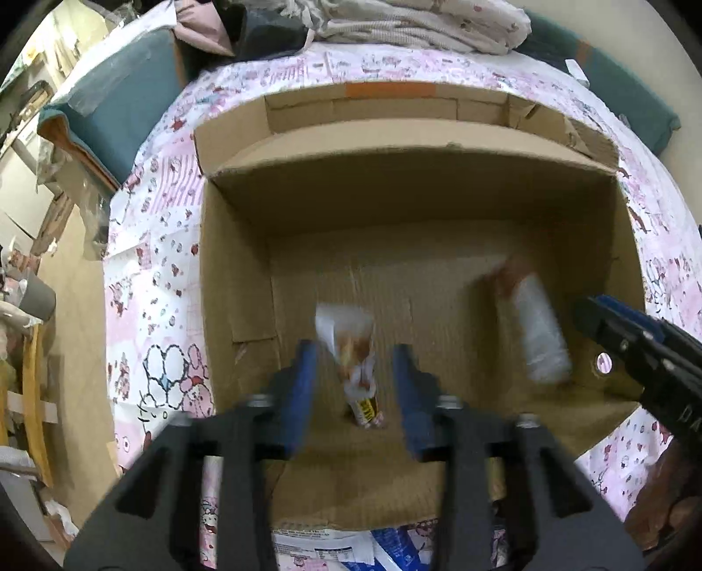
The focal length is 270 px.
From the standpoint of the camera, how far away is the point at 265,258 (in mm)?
195

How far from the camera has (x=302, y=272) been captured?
20.7cm

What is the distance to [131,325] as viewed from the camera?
22.5 centimetres

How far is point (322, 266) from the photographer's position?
208 millimetres

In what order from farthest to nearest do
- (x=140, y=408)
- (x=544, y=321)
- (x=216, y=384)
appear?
(x=140, y=408) > (x=544, y=321) > (x=216, y=384)

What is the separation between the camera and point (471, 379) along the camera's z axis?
19.1 cm

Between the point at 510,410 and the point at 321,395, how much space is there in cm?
15.9

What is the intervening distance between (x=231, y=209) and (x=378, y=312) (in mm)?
126

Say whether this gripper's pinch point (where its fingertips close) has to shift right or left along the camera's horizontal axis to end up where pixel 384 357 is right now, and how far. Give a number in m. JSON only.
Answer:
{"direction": "right", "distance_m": 0.024}

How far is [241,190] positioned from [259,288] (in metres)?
0.072

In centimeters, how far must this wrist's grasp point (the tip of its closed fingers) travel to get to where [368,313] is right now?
7.3

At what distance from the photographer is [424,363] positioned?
7.70 inches

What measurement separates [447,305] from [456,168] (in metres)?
0.109

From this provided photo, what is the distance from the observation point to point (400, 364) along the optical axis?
104 mm

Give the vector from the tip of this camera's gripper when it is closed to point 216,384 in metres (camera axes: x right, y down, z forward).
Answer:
(-0.058, 0.010, -0.030)

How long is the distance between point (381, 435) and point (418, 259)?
14.1 centimetres

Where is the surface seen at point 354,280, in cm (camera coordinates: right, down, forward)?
(0.1, -0.1, 20.7)

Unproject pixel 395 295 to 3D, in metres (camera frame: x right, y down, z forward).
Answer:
(0.033, 0.011, 0.205)

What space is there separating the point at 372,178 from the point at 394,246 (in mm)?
81

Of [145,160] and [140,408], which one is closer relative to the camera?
[140,408]

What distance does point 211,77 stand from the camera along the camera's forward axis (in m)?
0.474

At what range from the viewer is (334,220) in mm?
188

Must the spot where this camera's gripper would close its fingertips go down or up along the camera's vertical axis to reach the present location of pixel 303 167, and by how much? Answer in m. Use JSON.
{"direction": "up", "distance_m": 0.090}

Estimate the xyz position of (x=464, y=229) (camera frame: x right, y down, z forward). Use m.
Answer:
(0.094, -0.044, 0.213)

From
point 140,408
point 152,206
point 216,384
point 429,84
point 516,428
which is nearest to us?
point 516,428

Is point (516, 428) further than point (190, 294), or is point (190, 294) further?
point (190, 294)

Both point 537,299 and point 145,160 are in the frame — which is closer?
point 537,299
